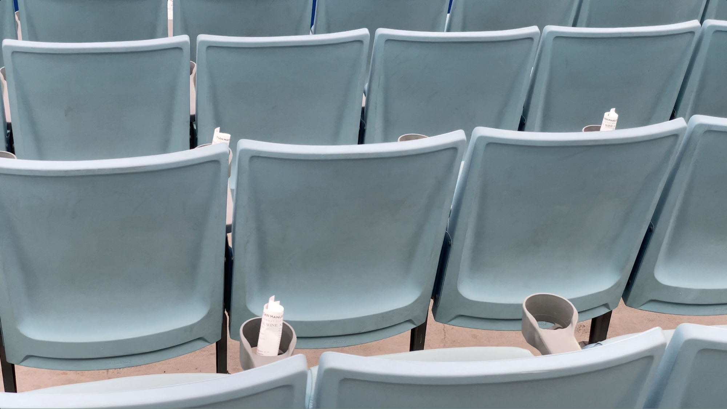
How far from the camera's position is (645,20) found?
10.5 ft

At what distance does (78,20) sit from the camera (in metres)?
2.57

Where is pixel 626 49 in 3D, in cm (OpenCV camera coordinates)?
(89, -53, 230)

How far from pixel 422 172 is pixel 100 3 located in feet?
5.52

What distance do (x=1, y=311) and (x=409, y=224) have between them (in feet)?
3.00

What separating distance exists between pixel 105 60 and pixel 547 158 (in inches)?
50.6

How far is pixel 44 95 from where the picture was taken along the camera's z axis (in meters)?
1.99

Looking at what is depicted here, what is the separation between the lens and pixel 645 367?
0.99m

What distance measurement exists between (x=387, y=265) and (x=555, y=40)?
1079 millimetres

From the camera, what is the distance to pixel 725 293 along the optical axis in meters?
1.88

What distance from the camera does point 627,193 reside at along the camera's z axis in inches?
64.6

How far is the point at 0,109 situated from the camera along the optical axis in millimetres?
2117

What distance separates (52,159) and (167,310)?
840 mm

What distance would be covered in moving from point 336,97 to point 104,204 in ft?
3.37

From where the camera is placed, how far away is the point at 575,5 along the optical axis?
3.17m

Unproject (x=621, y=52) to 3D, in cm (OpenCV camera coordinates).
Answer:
(88, -52, 231)

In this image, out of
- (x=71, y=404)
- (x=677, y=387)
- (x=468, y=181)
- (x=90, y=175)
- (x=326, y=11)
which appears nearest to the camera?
(x=71, y=404)

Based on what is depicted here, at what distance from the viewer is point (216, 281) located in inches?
61.5

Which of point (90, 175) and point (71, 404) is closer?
point (71, 404)

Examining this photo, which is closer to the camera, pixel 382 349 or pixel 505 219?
pixel 505 219

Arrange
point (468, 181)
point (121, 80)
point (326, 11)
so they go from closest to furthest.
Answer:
point (468, 181) → point (121, 80) → point (326, 11)

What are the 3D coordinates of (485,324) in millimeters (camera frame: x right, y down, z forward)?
(323, 317, 1790)

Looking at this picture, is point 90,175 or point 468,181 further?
point 468,181
